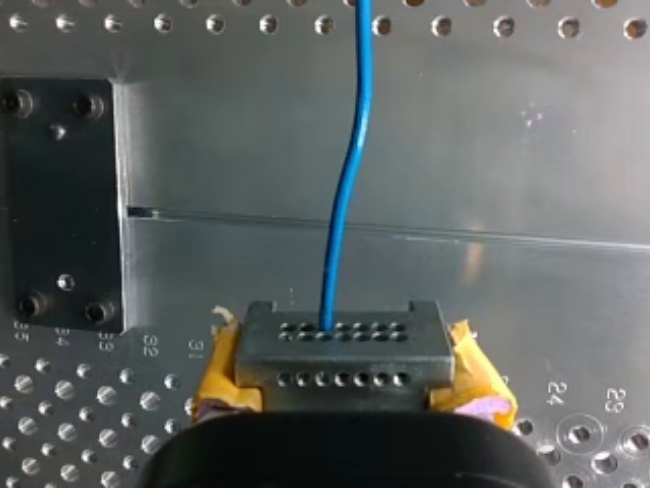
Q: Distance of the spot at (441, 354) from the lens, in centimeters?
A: About 12.3 cm
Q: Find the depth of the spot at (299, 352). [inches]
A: About 5.0 in
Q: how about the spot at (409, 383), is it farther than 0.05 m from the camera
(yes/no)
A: Yes
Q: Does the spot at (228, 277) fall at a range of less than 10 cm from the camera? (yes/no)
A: No
